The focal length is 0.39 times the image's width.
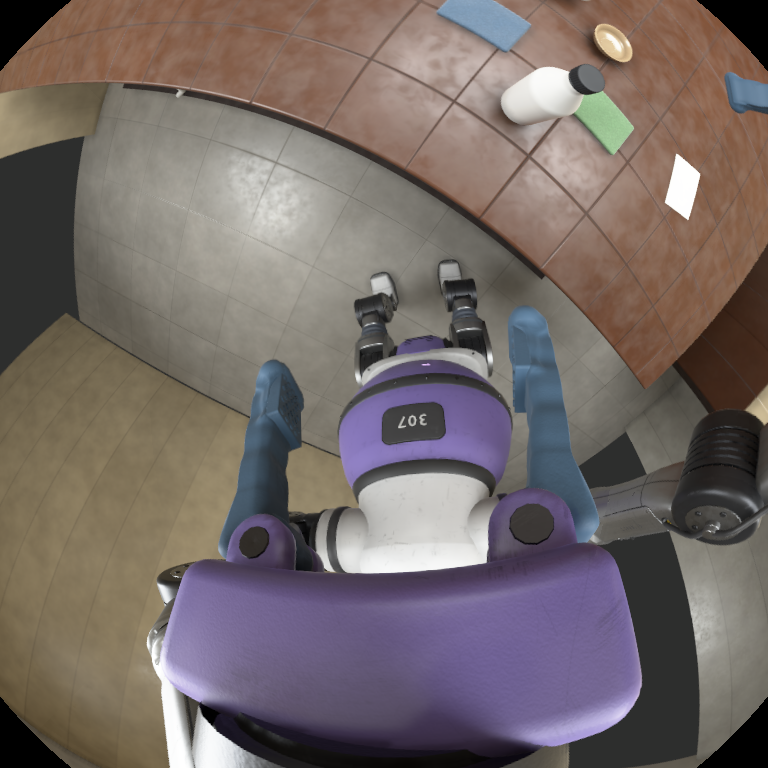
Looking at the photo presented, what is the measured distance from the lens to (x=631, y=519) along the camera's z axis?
0.740ft

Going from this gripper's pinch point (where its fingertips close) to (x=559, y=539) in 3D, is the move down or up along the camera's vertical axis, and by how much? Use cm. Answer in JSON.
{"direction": "down", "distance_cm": 4.2}

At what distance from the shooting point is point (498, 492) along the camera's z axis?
2.670 meters

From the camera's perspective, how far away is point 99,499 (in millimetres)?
1135

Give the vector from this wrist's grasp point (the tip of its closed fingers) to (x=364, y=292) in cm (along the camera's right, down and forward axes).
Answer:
(-10.5, -45.2, 132.8)

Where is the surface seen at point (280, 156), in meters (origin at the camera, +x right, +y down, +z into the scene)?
(-0.466, -1.025, 1.015)

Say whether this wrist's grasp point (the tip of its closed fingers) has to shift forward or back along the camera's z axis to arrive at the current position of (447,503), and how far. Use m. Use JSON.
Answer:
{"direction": "forward", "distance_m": 0.298}

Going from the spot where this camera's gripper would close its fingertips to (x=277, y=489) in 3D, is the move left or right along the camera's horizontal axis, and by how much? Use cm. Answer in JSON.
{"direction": "left", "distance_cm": 4.1}

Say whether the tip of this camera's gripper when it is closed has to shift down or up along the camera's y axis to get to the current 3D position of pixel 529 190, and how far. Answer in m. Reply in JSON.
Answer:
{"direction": "up", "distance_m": 0.313}

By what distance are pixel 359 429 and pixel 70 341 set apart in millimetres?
2792

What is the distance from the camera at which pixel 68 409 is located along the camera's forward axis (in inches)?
49.75

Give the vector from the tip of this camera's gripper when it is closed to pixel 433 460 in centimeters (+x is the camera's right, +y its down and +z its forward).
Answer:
(7.6, 13.9, 34.3)

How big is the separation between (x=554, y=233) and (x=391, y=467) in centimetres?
50.9

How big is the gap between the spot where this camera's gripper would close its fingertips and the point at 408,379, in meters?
0.468

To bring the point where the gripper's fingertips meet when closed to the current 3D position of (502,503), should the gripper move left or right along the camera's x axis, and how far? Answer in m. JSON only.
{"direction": "right", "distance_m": 0.019}

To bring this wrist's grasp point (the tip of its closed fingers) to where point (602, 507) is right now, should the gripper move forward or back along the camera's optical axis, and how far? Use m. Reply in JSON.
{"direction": "forward", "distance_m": 0.146}

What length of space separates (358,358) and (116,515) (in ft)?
5.805

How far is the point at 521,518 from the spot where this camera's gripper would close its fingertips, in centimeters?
9.5

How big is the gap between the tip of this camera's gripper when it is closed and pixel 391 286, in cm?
131.9

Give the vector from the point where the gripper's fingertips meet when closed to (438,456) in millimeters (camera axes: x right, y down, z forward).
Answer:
(86, 134, 350)
